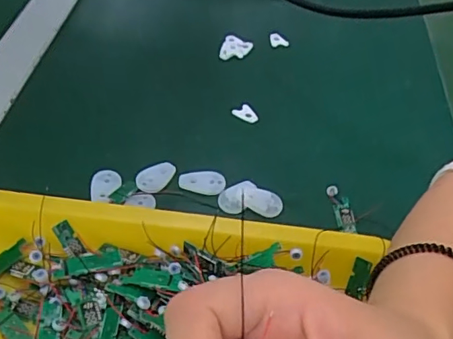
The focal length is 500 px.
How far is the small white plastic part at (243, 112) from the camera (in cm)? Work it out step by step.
Endpoints: (233, 109), (257, 121)
True size ~ 2.5 cm
Size in pixels = sqrt((257 - 233)**2 + (121 - 109)**2) = 27 px
Depth = focal length * true size / size in pixels = 500 * 2.5 / 27 = 46.3 cm
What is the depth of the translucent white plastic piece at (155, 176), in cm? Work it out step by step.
Endpoints: (136, 186), (176, 169)
True size ~ 3.4 cm
Size in pixels = sqrt((176 - 136)**2 + (186 - 169)**2) = 43 px
Depth = focal length * true size / size in pixels = 500 * 3.4 / 43 = 39.5 cm
